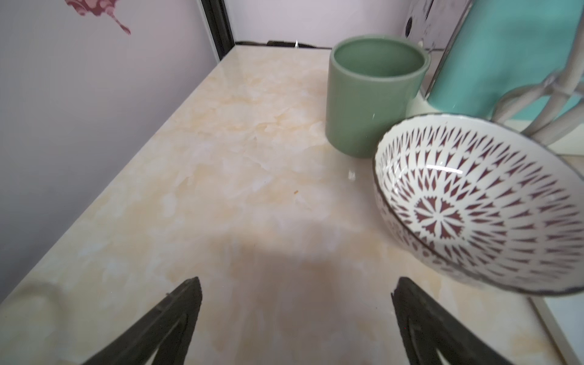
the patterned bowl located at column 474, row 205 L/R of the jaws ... right
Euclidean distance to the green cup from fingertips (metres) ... 0.137
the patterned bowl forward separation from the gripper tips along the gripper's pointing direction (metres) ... 0.060
